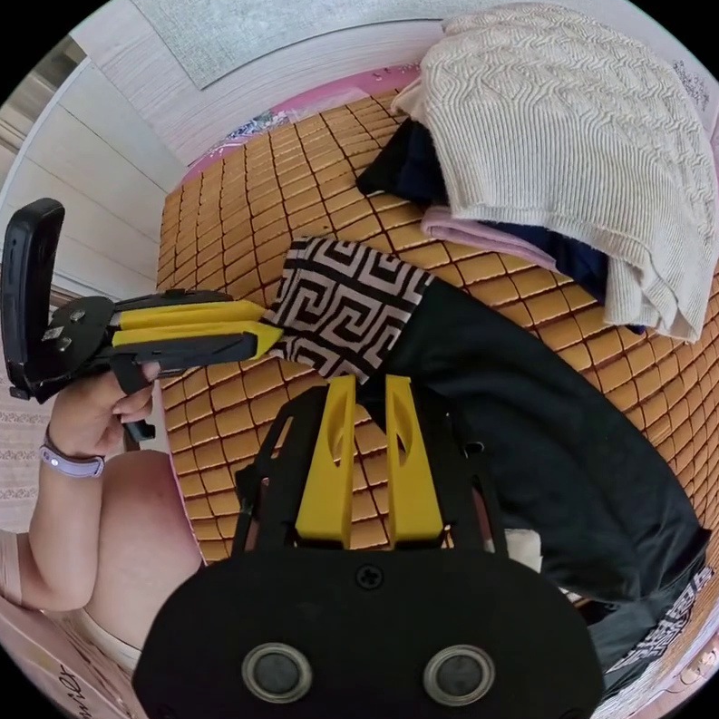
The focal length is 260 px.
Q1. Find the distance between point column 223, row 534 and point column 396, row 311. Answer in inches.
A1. ~11.3 in

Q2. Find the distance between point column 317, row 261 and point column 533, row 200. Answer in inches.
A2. ~7.1 in

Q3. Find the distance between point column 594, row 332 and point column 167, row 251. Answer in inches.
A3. ~21.4 in

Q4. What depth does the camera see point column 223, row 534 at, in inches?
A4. Roughly 8.3 in from the viewpoint.

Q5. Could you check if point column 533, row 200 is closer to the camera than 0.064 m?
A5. No

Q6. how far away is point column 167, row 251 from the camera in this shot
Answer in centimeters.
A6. Estimated at 31.0 cm.

